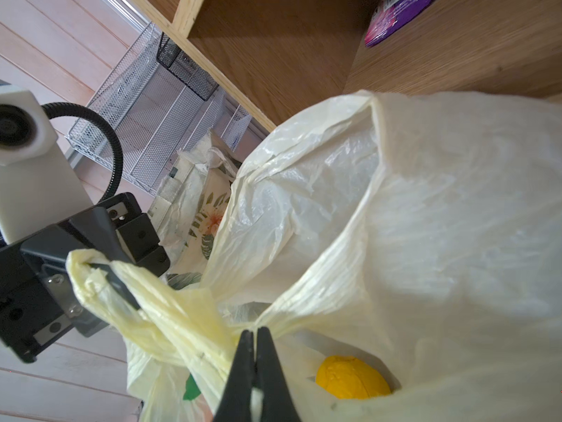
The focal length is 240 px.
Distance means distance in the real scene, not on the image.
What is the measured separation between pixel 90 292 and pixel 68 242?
4.3cm

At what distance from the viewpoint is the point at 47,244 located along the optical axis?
11.1cm

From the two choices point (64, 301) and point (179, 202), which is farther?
point (179, 202)

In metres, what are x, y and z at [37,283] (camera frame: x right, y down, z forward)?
(-0.142, 0.040, 0.121)

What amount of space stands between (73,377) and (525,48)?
850 millimetres

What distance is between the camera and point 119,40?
550 mm

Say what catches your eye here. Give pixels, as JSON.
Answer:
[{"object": "yellow toy fruit", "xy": [351, 376]}]

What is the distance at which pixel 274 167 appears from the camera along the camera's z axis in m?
0.121

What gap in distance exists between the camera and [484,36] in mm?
161

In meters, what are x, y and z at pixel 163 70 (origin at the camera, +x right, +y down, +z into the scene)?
(-0.270, -0.300, 0.504)

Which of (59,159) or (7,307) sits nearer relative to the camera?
(7,307)

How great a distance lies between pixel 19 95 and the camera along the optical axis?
10.9 centimetres

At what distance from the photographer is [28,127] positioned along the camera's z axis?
0.116m

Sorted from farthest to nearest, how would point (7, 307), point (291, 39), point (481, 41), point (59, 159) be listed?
1. point (291, 39)
2. point (481, 41)
3. point (59, 159)
4. point (7, 307)

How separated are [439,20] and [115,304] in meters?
0.284

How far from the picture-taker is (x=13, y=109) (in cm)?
10.9

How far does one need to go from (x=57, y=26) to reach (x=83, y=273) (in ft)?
2.359

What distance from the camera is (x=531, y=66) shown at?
128 mm
